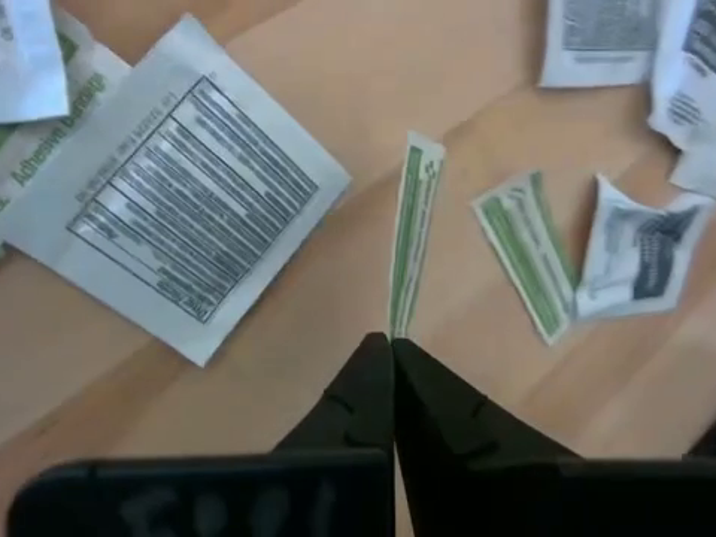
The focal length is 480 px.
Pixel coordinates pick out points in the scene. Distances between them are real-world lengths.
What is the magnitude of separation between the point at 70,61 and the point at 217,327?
60 millimetres

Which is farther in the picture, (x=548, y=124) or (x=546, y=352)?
(x=546, y=352)

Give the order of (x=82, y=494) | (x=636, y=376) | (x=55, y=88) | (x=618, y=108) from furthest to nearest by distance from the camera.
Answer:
(x=636, y=376)
(x=618, y=108)
(x=55, y=88)
(x=82, y=494)

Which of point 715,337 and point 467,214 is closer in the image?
point 467,214

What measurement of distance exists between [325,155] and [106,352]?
0.214 ft

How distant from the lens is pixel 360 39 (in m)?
0.111

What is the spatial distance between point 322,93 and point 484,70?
0.152 feet

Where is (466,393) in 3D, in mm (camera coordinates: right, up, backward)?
(17, -20, -77)

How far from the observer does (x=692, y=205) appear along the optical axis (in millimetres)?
178

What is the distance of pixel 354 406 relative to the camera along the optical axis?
0.071 metres

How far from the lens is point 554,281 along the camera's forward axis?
15.6cm

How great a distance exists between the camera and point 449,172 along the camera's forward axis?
0.426 feet

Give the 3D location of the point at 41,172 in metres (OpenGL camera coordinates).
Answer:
(-0.060, 0.018, -0.089)

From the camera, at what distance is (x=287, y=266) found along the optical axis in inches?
4.54

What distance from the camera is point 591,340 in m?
0.170

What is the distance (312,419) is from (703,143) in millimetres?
180

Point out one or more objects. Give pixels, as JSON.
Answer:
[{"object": "narrow green-striped strip", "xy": [413, 231]}]

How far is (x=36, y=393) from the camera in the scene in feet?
0.319
